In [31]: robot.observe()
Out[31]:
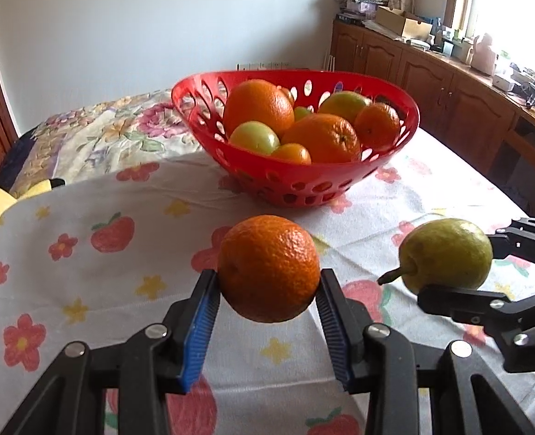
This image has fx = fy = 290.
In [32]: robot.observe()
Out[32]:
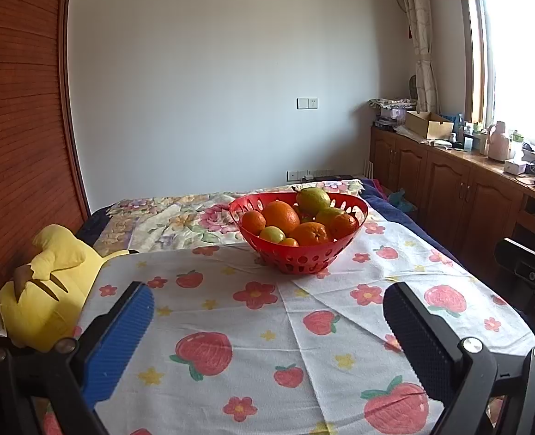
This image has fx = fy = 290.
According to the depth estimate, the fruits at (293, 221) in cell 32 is 51.1 centimetres from the camera.
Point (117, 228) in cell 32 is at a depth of 112.9 centimetres.
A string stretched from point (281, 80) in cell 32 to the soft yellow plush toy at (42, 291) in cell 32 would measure 203.9 centimetres.
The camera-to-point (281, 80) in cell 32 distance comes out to 199.3 centimetres.
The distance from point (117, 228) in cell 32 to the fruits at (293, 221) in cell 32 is 94.2 centimetres.
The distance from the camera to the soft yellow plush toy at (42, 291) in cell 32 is 47.1 centimetres.
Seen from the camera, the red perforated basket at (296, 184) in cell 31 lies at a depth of 21.4 centimetres.
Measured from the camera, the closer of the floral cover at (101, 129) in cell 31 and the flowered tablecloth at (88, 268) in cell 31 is the flowered tablecloth.
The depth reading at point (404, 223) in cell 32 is 118.6 centimetres.
